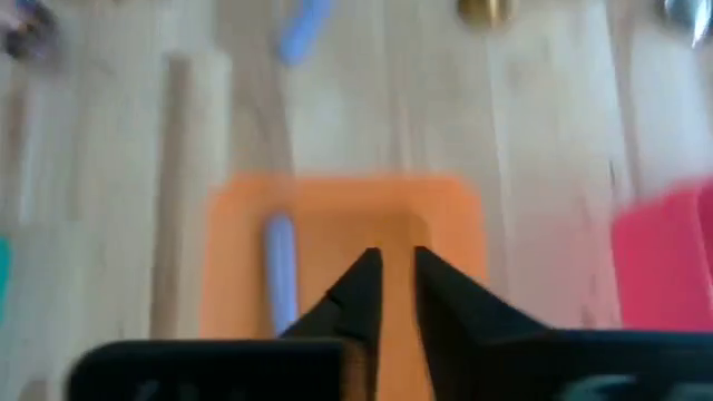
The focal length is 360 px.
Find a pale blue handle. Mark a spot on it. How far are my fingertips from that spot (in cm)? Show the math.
Where the fingertips would meet: at (398, 262), depth ≈ 10.9 cm
Pale blue handle: at (301, 33), depth ≈ 24.7 cm
Forward = object depth − fingertip depth = 24.7 − 10.9 = 13.8 cm
Right of the fingertips ≈ -5.3 cm
Down from the fingertips ≈ -13.3 cm
Total distance = √(forward² + right² + down²) = √(13.8² + (-5.3)² + (-13.3)²) = 19.9 cm
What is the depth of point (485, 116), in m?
0.242
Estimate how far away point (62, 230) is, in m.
0.222
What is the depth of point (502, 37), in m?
0.252
